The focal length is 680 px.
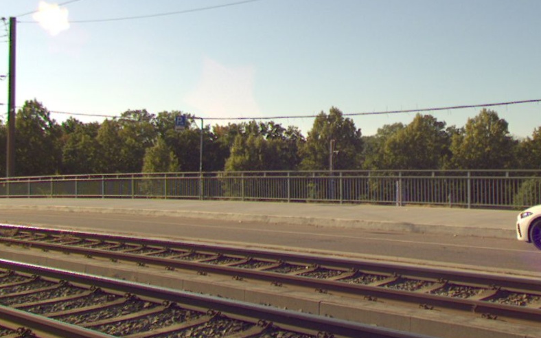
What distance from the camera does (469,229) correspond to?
1664 centimetres

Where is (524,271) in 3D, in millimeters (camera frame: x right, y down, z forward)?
(3911, 1518, 10412)

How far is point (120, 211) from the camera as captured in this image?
26.7 meters

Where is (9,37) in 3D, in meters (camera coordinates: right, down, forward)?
(-16.53, -8.18, 44.19)

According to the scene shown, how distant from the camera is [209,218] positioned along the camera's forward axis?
2307 cm

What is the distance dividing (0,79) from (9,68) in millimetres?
906

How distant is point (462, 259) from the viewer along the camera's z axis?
457 inches

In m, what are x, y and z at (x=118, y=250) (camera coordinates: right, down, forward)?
(-2.65, 1.38, 12.23)

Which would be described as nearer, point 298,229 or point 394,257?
point 394,257

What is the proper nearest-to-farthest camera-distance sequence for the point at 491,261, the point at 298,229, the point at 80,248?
the point at 491,261, the point at 80,248, the point at 298,229

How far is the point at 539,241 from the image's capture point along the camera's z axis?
43.8 feet

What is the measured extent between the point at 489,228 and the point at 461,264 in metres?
5.58

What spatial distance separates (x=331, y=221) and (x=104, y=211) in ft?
37.2

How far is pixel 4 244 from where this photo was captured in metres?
12.3

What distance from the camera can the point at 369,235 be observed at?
1639 centimetres

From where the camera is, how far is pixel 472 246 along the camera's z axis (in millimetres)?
13924

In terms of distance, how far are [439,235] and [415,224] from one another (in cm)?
84

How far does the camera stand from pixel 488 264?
11.1 metres

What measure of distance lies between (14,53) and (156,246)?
1433 inches

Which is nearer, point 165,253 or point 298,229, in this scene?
point 165,253

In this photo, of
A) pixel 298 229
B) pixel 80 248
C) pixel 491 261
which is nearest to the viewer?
pixel 491 261

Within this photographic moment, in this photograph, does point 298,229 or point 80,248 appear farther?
point 298,229

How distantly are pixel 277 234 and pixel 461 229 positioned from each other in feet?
14.9
